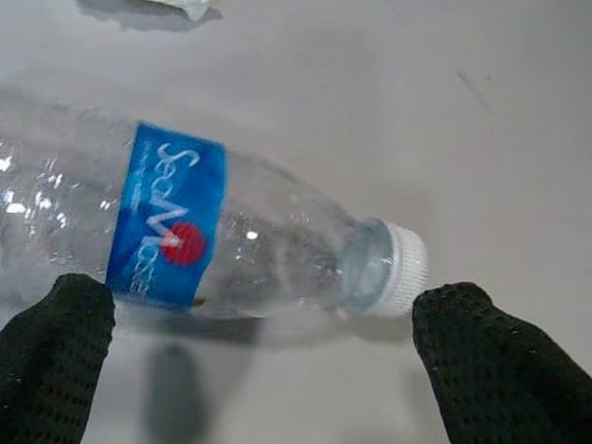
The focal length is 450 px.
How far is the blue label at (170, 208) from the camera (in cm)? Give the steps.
Physical size ~ 4.7 cm
Opposite edges: (151, 301), (185, 135)
Size in pixels = sqrt((185 - 151)**2 + (301 - 135)**2) = 169 px
Depth = focal length * physical size / size in pixels = 450 * 4.7 / 169 = 12.5 cm
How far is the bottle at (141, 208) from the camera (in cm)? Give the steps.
Physical size ~ 4.7 cm
Opposite edges: (116, 295), (164, 129)
Size in pixels = sqrt((164 - 116)**2 + (295 - 129)**2) = 173 px
Depth = focal length * physical size / size in pixels = 450 * 4.7 / 173 = 12.2 cm
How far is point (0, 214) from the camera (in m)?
0.123
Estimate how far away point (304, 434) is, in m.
0.145
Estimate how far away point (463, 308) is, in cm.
8.4
